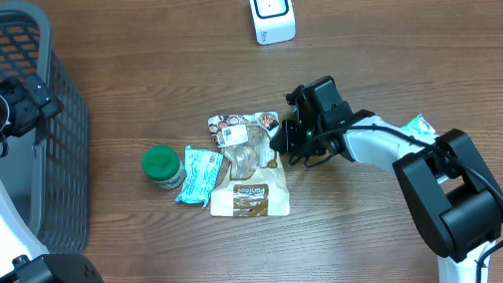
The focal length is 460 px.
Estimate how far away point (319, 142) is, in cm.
82.7
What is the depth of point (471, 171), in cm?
52.0
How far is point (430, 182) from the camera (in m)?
0.513
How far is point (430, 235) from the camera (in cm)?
53.4
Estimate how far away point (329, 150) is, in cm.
75.5
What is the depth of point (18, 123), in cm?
60.5
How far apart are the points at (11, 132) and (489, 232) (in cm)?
62.0
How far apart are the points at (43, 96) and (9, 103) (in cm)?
4.8
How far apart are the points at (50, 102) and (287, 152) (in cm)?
40.1
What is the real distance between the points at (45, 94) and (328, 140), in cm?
41.9
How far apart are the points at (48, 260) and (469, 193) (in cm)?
44.1
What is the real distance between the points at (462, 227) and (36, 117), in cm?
55.6
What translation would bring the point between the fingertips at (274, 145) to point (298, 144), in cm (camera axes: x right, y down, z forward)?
4.8, -0.2, -9.2
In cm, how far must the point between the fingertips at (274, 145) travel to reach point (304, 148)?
11.1
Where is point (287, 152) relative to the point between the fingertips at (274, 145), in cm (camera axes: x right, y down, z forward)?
2.7, 1.3, -10.8
